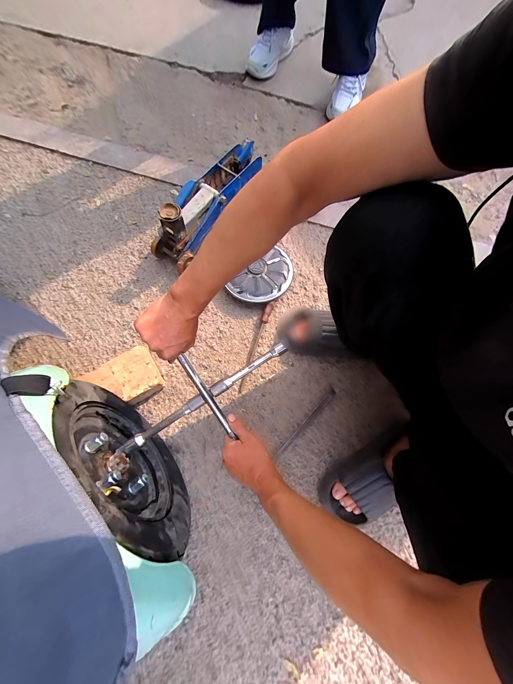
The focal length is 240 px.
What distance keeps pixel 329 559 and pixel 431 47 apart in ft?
5.92

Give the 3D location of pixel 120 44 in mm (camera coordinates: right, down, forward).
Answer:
(-483, -1056, 847)

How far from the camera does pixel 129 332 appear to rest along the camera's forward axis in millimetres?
646

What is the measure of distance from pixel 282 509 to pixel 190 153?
1062mm

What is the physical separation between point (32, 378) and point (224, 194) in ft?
1.98

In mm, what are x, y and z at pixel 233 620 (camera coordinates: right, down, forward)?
(-46, 552, 473)

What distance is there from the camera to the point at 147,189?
789 millimetres

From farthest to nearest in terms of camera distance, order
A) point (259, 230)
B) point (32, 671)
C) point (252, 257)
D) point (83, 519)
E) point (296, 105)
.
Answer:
point (296, 105) > point (252, 257) > point (259, 230) > point (83, 519) > point (32, 671)

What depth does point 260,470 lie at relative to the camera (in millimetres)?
386

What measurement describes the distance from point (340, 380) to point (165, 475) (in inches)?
17.98

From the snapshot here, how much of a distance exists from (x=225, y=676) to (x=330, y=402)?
55.8 centimetres

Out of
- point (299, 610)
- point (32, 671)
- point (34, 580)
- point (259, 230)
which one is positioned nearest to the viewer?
point (32, 671)

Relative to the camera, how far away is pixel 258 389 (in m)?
0.61

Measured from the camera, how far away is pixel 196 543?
0.51 meters

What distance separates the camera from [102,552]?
0.666 ft

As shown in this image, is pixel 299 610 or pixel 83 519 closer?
pixel 83 519

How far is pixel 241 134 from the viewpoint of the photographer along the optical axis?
873 mm

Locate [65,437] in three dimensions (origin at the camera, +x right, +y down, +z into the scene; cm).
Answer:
(-24.1, 12.0, 30.2)

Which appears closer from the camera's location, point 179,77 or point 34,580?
point 34,580

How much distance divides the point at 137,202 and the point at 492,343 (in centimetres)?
92.7

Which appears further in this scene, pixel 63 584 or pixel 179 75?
pixel 179 75

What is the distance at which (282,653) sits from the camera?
1.500 ft

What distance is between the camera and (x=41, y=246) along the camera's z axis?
70.1 cm
